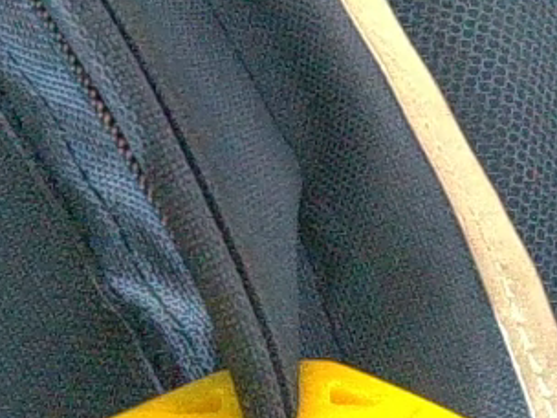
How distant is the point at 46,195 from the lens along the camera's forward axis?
112mm

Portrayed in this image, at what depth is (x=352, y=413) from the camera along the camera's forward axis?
8.0 cm

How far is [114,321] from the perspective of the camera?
0.111 meters

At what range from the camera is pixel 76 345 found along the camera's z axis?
0.363 ft

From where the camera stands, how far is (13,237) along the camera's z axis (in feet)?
0.368

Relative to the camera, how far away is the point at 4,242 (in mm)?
112

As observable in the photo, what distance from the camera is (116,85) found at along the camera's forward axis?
0.075 m

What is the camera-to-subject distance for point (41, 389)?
11.0 cm
